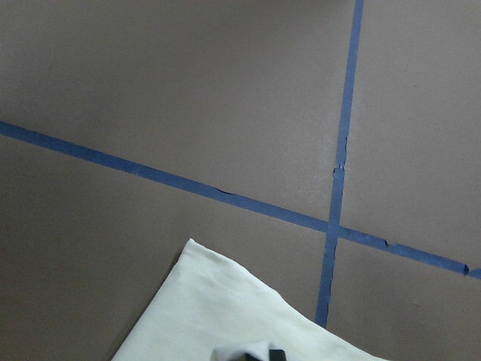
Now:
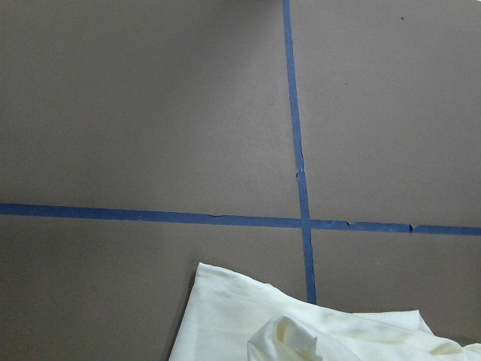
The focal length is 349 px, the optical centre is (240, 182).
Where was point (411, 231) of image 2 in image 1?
[466, 273]
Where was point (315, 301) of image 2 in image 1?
[324, 325]
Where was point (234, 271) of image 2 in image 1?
[229, 259]
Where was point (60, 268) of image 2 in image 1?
[28, 203]
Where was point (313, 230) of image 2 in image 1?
[340, 239]
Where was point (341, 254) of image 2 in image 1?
[370, 277]
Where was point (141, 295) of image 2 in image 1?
[111, 259]
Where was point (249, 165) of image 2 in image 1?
[279, 145]
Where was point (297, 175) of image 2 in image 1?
[334, 171]
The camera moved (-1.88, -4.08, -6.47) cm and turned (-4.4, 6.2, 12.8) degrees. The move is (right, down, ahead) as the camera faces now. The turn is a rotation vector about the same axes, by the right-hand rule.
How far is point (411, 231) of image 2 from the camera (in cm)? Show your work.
Match in image 1: (466, 273)
Lens distortion: small
Without the rotation = (466, 273) rotated by (4.4, -6.2, -12.8) degrees = (424, 196)
Disparity in y = 196 − 231 = -35 px
Pixels from centre = 196 − 182 = 14 px
Depth = (focal length × move down − pixels from centre × move ahead) ÷ disparity = (349 × (-4.08) − 14 × (-6.47)) ÷ (-35) = (-1423.92 − (-90.58)) ÷ (-35) = -1333.34 ÷ (-35) = 38.1 cm
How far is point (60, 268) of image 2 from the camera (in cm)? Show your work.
Match in image 1: (28, 203)
Lens distortion: small
Without the rotation = (28, 203) rotated by (4.4, -6.2, -12.8) degrees = (-18, 231)
Disparity in x = -18 − 60 = -78 px
Pixels from centre = -18 − 240 = -258 px
Depth = (focal length × move right − pixels from centre × move ahead) ÷ disparity = (349 × (-1.88) − (-258) × (-6.47)) ÷ (-78) = (-656.12 − 1669.26) ÷ (-78) = -2325.38 ÷ (-78) = 29.8 cm
